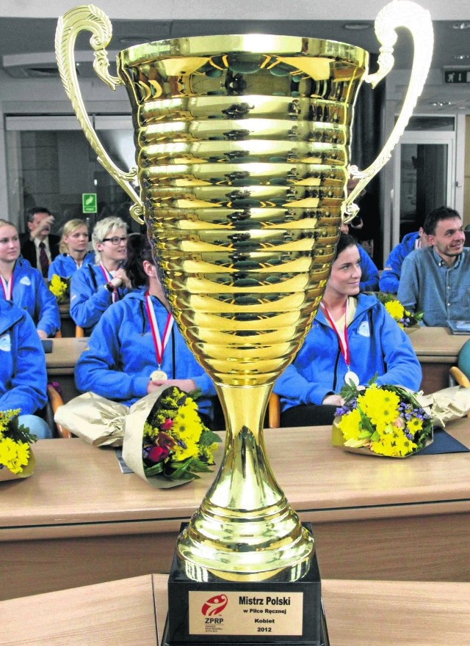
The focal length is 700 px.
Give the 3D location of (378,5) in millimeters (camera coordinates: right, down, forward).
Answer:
(1348, -2985, 6590)

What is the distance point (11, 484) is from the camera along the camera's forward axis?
1.68m

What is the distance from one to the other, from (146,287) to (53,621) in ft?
7.64

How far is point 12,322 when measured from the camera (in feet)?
9.30

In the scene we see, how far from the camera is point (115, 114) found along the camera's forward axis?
9562 millimetres

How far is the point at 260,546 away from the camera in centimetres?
83

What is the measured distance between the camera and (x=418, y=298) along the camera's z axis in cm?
521

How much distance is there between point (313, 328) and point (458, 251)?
2.46 meters

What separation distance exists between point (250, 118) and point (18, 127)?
9679 millimetres

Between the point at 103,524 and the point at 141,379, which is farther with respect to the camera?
the point at 141,379

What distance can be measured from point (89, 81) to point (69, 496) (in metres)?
8.90

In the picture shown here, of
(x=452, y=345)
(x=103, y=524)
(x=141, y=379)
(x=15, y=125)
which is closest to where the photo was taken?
(x=103, y=524)

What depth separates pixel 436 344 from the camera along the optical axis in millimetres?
3633

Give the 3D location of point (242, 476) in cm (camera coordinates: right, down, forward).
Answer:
(1, 19, 87)

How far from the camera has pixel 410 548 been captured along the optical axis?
5.46ft

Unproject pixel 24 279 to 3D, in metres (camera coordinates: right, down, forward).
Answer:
(-1.63, -0.34, 5.45)

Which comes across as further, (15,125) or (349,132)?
(15,125)

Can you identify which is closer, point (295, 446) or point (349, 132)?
point (349, 132)

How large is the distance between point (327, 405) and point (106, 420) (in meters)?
1.24

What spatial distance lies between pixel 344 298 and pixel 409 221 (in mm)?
8687

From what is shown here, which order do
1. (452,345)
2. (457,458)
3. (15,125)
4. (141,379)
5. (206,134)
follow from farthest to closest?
1. (15,125)
2. (452,345)
3. (141,379)
4. (457,458)
5. (206,134)

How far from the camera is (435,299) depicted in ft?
16.8

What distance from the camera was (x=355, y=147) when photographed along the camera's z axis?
8406mm
